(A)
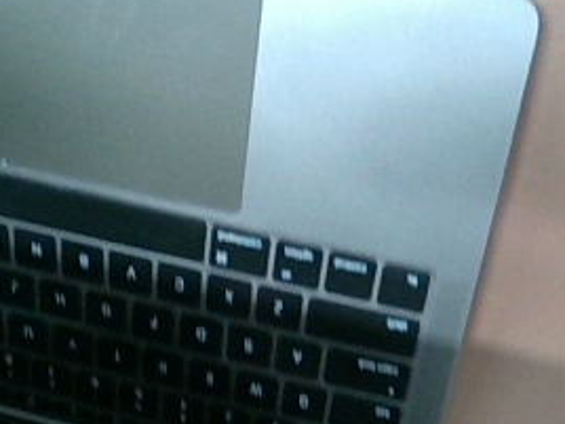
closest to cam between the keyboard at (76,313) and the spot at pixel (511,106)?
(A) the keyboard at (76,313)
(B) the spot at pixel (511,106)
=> (B) the spot at pixel (511,106)
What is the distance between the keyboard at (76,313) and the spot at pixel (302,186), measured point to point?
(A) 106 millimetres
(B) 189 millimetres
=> (A) 106 millimetres
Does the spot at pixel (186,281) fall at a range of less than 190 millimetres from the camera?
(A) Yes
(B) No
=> (B) No
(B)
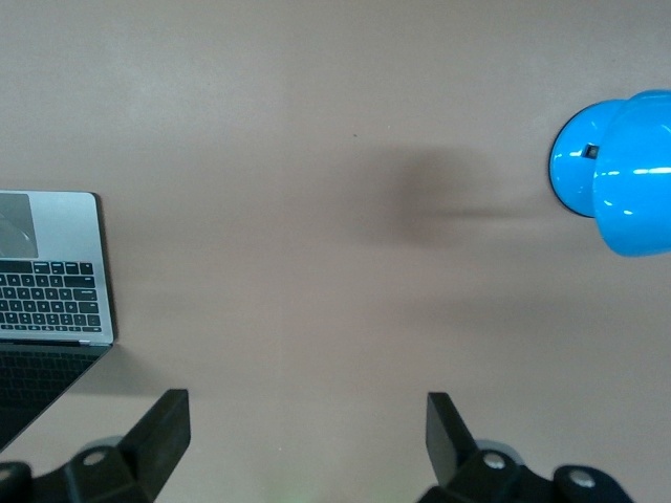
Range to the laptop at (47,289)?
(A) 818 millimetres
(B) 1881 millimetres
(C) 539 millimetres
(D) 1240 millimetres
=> (C) 539 millimetres
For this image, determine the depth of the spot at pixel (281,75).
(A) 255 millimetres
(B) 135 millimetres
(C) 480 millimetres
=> (C) 480 millimetres
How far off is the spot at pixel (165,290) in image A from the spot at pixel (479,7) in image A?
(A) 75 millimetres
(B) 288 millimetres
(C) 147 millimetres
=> (C) 147 millimetres
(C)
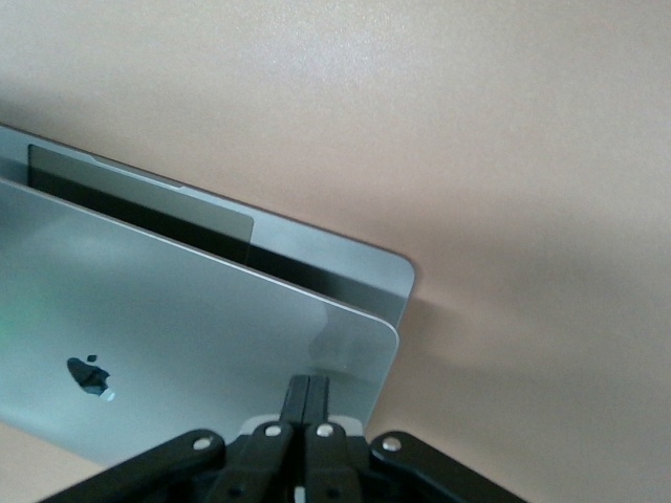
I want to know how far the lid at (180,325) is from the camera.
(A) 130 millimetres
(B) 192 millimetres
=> (B) 192 millimetres
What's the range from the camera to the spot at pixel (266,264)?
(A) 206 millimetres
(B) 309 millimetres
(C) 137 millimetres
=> (A) 206 millimetres
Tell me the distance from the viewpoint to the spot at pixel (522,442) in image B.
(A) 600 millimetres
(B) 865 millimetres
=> (A) 600 millimetres
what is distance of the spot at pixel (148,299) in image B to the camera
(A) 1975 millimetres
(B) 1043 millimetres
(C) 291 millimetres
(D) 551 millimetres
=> (D) 551 millimetres
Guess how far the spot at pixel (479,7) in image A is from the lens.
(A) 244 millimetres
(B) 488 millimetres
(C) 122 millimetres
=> (A) 244 millimetres
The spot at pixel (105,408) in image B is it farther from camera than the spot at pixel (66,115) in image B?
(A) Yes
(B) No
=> (A) Yes
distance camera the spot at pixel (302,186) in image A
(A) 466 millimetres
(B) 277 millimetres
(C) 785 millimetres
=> (B) 277 millimetres
